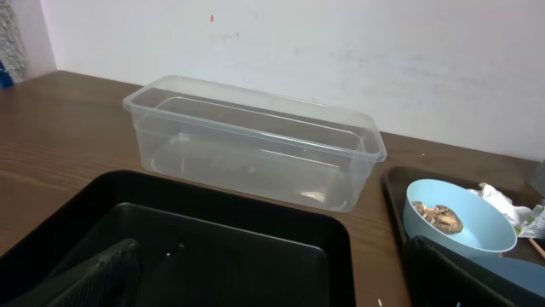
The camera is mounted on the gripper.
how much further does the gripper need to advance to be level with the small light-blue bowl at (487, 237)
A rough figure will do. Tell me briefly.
Close to 180 mm.
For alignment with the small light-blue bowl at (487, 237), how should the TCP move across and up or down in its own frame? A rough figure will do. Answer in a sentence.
Move the gripper 255 mm to the right and 162 mm down.
